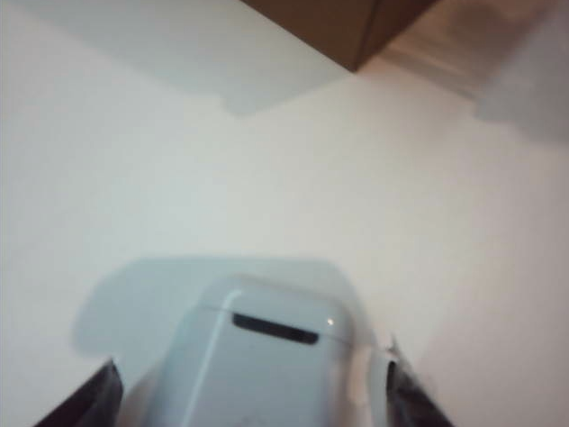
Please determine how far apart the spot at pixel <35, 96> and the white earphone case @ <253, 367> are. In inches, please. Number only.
5.5
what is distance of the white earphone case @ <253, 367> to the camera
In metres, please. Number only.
0.104
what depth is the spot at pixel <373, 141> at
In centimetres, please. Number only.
17.1
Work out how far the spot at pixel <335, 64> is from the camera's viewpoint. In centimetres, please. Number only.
19.1
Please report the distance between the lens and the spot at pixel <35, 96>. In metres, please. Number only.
0.167
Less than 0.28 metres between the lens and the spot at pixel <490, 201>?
yes
